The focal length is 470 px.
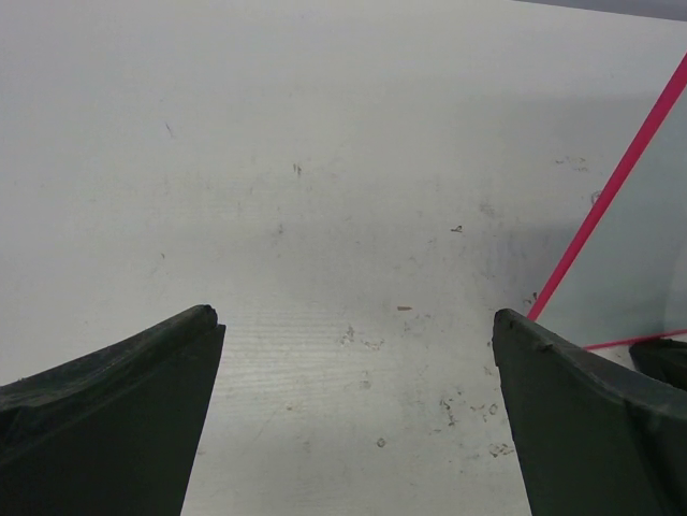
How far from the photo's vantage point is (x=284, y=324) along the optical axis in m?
0.379

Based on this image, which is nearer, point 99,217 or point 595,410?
point 595,410

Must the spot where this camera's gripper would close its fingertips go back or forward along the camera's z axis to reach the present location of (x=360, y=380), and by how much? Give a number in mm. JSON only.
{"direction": "forward", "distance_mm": 225}

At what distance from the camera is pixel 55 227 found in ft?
1.239

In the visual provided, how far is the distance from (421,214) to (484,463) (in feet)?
0.717

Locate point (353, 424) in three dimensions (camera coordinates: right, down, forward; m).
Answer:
(0.009, 0.131, 0.364)

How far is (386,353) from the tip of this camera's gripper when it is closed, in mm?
244

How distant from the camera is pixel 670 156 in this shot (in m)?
0.220

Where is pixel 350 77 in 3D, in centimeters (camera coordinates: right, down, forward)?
(0.8, -17.6, 45.6)

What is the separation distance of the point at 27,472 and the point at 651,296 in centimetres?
38.1

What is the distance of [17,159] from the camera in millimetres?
389

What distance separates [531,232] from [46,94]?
1.473ft

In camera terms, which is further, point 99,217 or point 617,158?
point 617,158

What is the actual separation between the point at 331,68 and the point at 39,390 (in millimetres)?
430

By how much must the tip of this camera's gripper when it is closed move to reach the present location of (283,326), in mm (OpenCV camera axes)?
(-51, 36, 230)

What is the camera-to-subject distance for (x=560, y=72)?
0.497 meters

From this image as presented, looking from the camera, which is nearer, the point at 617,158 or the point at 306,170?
the point at 306,170

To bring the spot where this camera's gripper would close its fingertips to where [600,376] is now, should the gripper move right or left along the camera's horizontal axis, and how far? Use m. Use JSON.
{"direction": "right", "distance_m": 0.045}

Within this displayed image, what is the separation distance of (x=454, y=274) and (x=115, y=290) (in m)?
0.280

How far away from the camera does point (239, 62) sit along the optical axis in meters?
0.444

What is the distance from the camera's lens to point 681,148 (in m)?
0.217

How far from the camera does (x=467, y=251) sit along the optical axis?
16.54 inches

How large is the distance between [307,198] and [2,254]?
0.784ft

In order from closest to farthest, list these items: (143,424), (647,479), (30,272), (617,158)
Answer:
1. (647,479)
2. (143,424)
3. (30,272)
4. (617,158)

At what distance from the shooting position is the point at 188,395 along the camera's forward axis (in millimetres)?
124

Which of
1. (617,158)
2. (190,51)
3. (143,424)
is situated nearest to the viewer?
(143,424)

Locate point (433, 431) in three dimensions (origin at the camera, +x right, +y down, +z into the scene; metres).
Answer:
(0.073, 0.140, 0.370)
